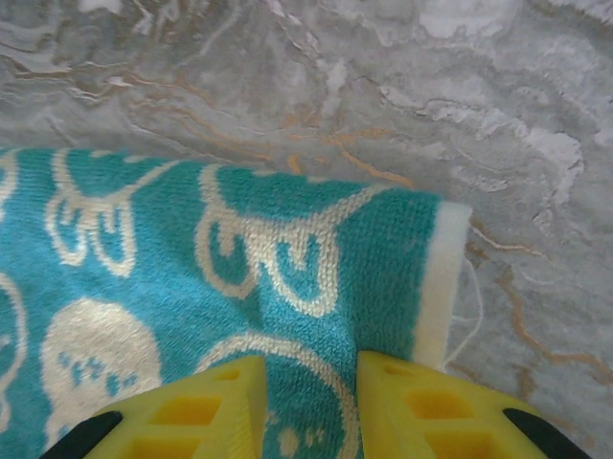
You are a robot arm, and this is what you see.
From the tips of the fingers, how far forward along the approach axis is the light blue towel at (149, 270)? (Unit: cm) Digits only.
2.3
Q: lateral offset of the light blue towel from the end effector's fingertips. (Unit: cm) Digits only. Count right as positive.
-4.7
